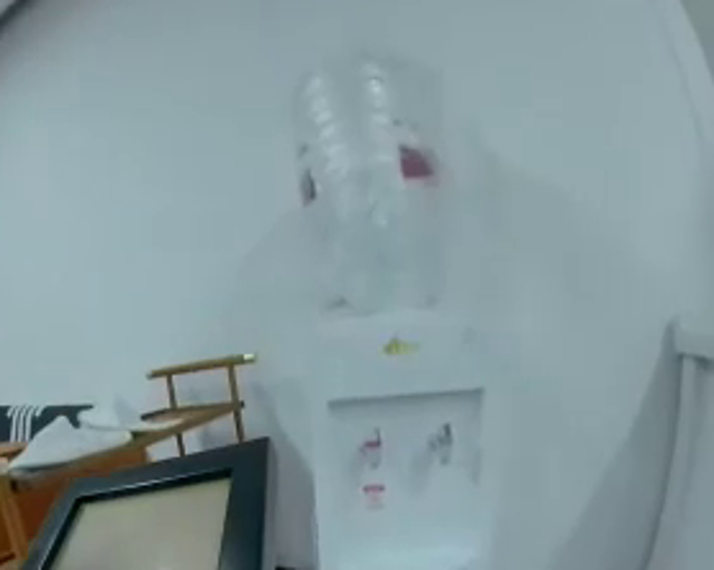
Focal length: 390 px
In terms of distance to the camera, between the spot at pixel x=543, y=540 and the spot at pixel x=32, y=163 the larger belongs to the spot at pixel x=32, y=163.
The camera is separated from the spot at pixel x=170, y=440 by 118.9 cm.
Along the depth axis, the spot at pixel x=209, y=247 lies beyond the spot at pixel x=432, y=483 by 58.0 cm.
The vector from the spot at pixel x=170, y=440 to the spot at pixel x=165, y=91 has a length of 126.3 cm.
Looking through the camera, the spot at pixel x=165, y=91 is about 125.4 cm away.
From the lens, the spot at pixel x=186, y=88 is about 123.3 cm away.
